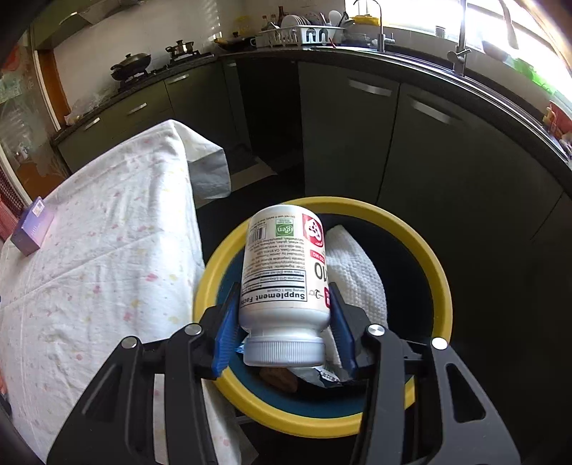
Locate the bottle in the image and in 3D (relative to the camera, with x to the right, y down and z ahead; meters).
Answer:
(286,272), at (0.001, 0.017, 0.095)

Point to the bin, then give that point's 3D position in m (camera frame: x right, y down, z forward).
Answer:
(434, 272), at (0.144, 0.036, 0.171)

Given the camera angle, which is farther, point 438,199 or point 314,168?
point 314,168

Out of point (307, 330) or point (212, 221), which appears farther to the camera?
point (212, 221)

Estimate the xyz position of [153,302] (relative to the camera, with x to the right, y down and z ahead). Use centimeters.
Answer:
(-9.2, 4.9, 13.2)

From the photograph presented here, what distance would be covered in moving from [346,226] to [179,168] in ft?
0.714

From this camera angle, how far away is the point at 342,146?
2.100 feet

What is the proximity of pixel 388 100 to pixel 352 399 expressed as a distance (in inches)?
21.63

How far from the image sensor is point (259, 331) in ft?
0.294

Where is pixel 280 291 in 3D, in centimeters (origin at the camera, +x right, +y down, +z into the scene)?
(-0.1, 2.4, 9.1)

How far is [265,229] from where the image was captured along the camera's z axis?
11.1 cm

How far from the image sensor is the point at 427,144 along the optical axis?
37.1 centimetres

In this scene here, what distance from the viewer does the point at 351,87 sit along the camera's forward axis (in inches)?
18.37

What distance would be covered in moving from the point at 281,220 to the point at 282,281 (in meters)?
0.033

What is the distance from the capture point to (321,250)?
111mm

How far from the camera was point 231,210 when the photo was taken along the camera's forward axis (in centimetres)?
116.4

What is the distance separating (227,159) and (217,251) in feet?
4.770

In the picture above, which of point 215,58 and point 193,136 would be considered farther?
point 215,58

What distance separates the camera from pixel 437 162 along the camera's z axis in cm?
37.1
